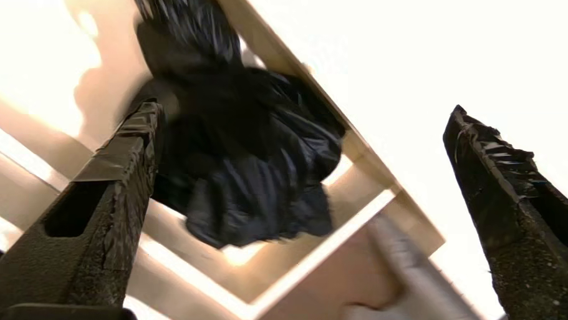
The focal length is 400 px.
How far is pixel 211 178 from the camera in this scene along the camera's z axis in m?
0.302

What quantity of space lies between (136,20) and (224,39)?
7.9 centimetres

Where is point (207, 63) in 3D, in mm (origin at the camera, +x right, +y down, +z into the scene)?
(-55, -69, 284)

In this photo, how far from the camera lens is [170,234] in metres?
0.359

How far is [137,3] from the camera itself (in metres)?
0.293

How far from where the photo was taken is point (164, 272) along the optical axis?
33.2 cm

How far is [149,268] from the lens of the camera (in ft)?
1.054

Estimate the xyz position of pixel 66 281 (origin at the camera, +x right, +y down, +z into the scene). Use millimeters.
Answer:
(-35, 20, 65)

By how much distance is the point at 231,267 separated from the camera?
394 millimetres

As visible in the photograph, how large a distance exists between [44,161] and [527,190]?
0.299 metres

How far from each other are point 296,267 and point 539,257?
1.018 ft

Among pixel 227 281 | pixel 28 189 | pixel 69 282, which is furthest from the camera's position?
pixel 227 281

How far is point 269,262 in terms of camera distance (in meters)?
0.391

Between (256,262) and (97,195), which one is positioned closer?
(97,195)

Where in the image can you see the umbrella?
(243, 151)

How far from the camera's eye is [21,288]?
63 mm

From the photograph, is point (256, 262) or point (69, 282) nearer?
point (69, 282)

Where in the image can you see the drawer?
(299, 272)
